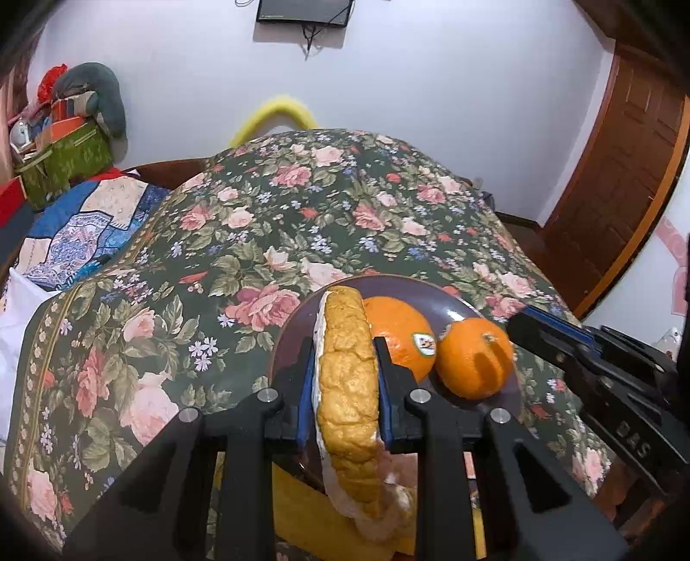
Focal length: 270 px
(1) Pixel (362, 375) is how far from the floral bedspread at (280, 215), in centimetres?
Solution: 25.8 cm
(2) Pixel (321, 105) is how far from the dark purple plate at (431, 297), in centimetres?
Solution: 121.9 cm
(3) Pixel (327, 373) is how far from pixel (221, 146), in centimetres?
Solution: 139.9 cm
